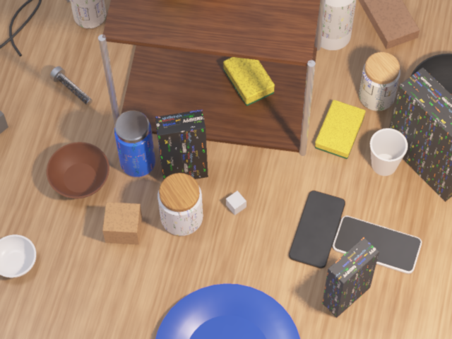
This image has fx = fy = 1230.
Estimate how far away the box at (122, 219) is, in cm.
228.0
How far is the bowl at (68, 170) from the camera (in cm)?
226.5
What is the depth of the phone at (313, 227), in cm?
229.4
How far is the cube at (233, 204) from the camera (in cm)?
224.3
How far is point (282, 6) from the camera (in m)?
2.109
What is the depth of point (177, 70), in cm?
241.7
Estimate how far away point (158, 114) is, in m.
2.373
